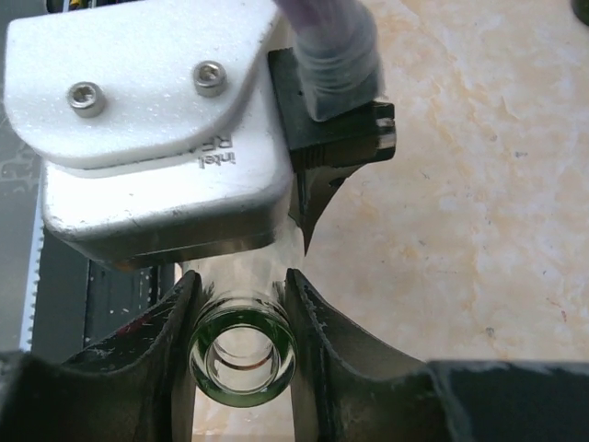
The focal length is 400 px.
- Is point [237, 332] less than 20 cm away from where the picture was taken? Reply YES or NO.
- YES
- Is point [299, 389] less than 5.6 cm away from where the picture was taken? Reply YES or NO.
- NO
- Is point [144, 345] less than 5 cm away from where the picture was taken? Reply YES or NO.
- NO
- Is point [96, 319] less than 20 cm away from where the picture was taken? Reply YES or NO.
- NO
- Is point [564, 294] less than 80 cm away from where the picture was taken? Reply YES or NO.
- YES
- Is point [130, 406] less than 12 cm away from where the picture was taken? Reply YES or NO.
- YES
